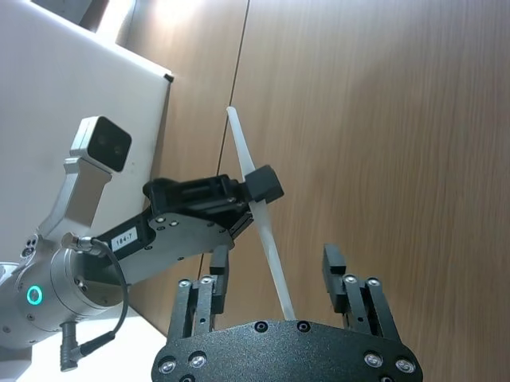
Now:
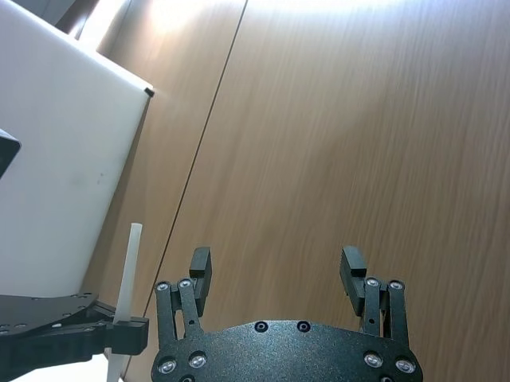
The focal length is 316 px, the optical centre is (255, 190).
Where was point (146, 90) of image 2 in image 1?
[165, 76]
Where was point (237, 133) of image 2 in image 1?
[267, 89]
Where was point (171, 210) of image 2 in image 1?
hidden
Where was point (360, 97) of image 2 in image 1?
[399, 14]
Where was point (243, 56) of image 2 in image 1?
[261, 13]
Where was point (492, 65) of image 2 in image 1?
out of view
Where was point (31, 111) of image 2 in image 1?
[60, 107]
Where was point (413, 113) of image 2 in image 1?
[467, 10]
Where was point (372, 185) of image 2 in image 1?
[429, 99]
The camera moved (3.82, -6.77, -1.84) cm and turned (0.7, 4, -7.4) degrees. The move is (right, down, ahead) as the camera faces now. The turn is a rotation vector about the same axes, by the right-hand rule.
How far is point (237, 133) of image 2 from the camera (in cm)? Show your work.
In image 1: (267, 89)
Lens distortion: small
With the camera's turn undone = (267, 89) rotated by (-0.7, -4, 7.4) degrees = (258, 94)
Parallax in y = 94 - 133 = -39 px
Pixels from centre = 94 - 190 = -96 px
Depth = (focal length * move down - pixels from centre * move ahead) / parallax = (316 * (-6.77) - (-96) * (-1.84)) / (-39) = (-2139.32 - 176.64) / (-39) = -2315.96 / (-39) = 59.4 cm
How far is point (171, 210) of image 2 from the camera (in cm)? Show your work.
In image 1: hidden, so can't triangulate
Estimated depth: about 68.2 cm
